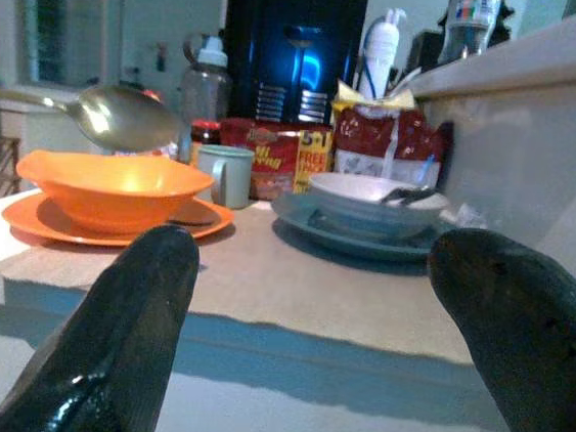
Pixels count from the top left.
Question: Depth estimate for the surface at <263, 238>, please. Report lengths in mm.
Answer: approximately 457 mm

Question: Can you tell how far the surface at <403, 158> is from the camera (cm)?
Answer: approximately 59.7 cm

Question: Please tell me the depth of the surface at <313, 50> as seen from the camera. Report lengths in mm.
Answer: approximately 782 mm

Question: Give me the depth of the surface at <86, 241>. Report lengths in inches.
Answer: approximately 13.6 in

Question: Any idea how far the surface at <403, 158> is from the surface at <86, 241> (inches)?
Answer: approximately 17.0 in

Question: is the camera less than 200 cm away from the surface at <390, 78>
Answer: yes

